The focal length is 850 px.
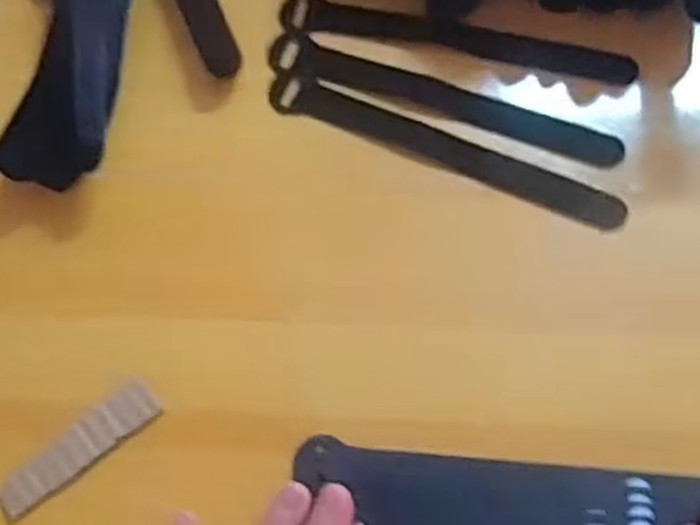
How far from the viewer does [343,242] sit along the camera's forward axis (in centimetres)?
50.3

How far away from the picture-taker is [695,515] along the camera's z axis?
38.3 centimetres

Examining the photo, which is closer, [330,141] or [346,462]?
[346,462]

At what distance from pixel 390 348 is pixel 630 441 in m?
0.157

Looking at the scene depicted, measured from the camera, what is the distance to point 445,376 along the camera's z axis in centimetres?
53.1

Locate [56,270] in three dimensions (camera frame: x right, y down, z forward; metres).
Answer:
(-0.154, 0.004, 0.440)

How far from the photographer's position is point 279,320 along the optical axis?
0.497 m

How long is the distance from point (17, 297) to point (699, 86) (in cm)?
43.0

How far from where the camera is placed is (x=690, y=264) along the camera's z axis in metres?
0.502

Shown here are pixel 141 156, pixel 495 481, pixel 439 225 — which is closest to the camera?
pixel 495 481

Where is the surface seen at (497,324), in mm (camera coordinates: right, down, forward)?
(91, 38, 528)

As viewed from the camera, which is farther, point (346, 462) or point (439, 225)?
point (439, 225)

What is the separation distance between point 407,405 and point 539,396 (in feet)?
0.271

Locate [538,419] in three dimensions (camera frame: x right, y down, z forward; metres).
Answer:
(0.118, 0.099, 0.536)

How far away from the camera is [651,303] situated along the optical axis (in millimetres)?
514

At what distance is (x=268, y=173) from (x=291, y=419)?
0.147 metres

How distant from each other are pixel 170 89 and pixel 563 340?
0.276 meters

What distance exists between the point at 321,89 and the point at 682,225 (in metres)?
0.220

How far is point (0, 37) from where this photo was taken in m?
0.480

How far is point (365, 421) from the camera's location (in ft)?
1.717

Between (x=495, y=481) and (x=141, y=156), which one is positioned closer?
(x=495, y=481)

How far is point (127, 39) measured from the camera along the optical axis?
1.538ft

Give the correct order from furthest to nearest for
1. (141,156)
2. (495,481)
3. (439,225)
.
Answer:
(439,225)
(141,156)
(495,481)
